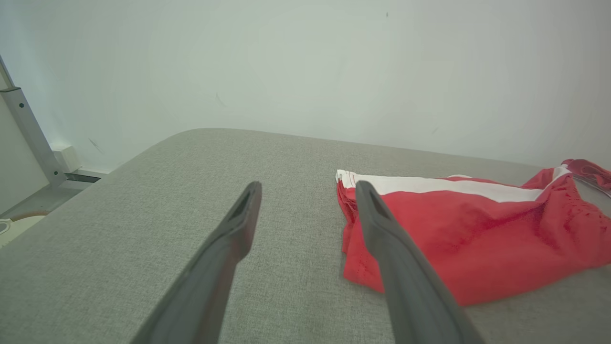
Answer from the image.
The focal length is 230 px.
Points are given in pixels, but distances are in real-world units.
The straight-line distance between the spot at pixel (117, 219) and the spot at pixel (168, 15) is five hundred sixty-eight millimetres.
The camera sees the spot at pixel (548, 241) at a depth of two hundred nineteen millimetres.
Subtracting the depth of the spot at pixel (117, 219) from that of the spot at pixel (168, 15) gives three hundred four millimetres.
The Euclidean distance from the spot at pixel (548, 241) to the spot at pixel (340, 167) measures two hundred fifty-three millimetres.
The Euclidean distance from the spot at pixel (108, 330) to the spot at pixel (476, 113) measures seven hundred ninety-seven millimetres.
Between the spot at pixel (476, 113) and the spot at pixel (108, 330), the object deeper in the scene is the spot at pixel (476, 113).
